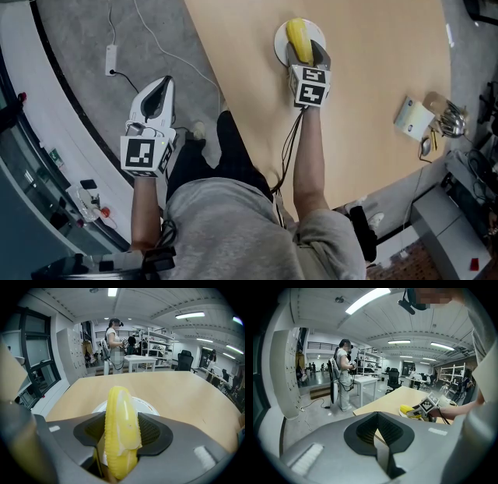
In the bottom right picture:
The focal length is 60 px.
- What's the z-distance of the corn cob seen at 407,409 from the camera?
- 0.3m.
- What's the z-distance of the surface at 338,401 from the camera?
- 1.6m.
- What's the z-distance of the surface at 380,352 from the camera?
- 4.5m.
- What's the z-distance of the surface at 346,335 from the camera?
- 2.2m.
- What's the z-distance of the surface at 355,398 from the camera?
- 1.9m.
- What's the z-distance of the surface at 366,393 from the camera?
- 2.4m.
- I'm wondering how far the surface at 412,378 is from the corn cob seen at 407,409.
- 2.5m.
